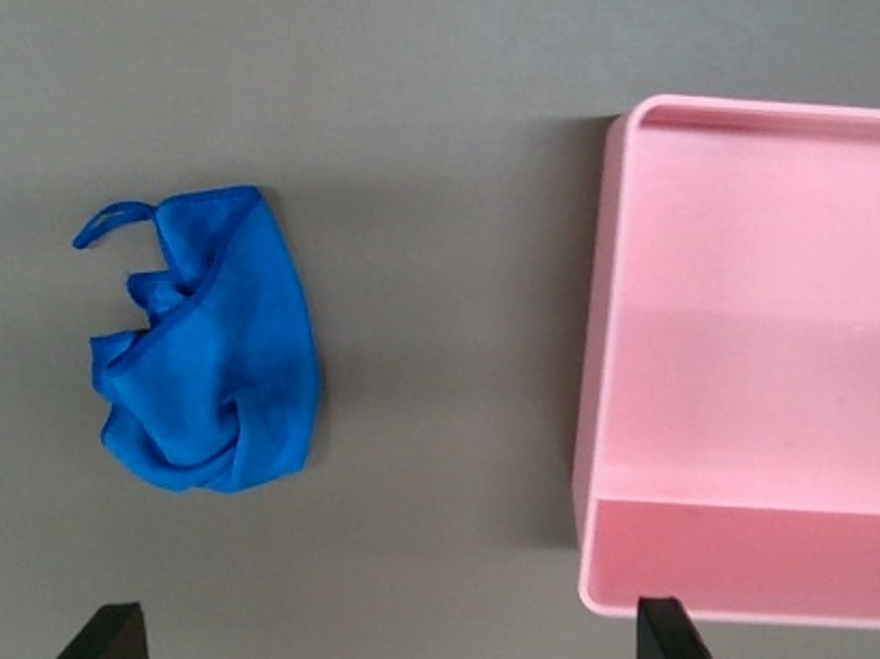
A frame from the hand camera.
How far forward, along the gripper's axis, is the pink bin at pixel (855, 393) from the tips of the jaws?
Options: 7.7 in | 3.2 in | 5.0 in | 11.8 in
11.8 in
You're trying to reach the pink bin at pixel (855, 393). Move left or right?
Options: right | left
right
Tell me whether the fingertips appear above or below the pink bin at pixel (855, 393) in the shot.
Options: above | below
below
